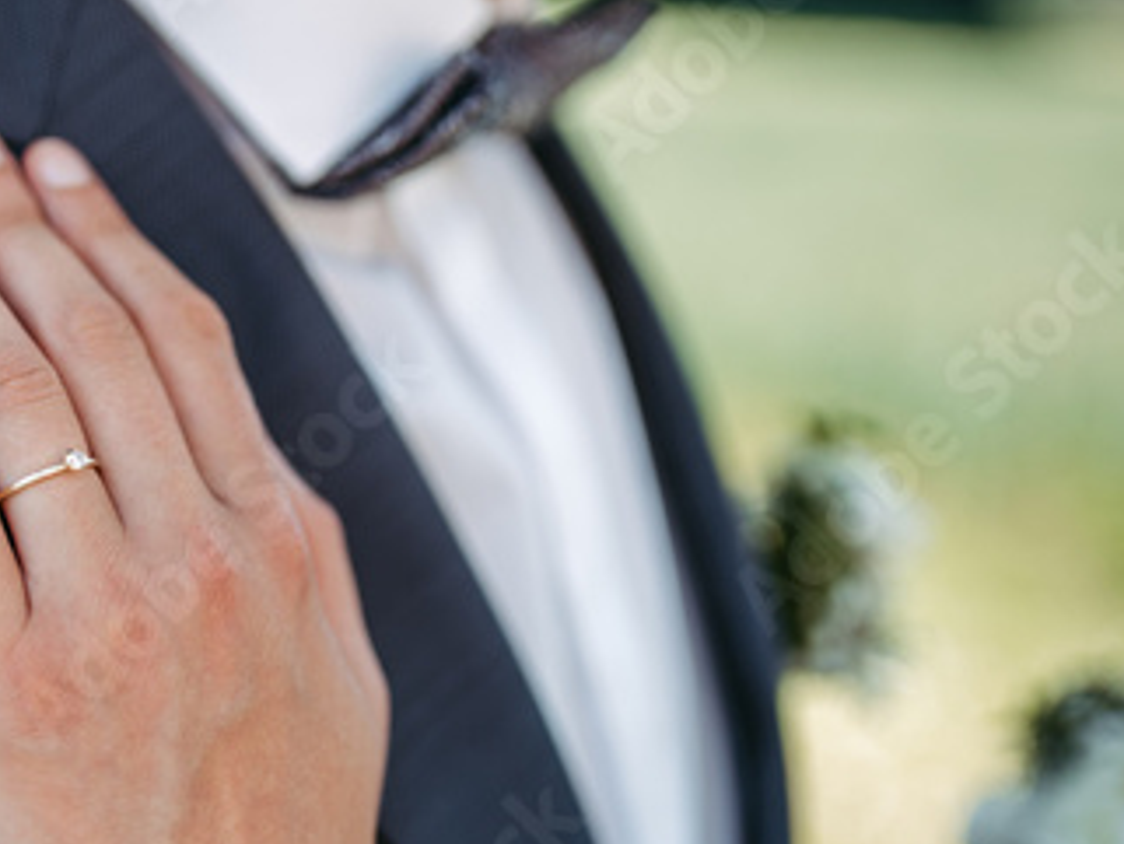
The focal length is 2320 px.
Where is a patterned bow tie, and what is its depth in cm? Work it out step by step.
Location: (488, 92)
Endpoints: (302, 194), (649, 1)
Size in pixels = √((649 - 302)² + (194 - 1)²) = 397 px
Real size ≈ 10.5 cm
Depth = focal length · real size / size in pixels = 2320 · 10.5 / 397 = 61.4 cm
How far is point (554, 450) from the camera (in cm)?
66.5
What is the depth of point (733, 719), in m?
0.730
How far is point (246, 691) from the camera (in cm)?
52.1
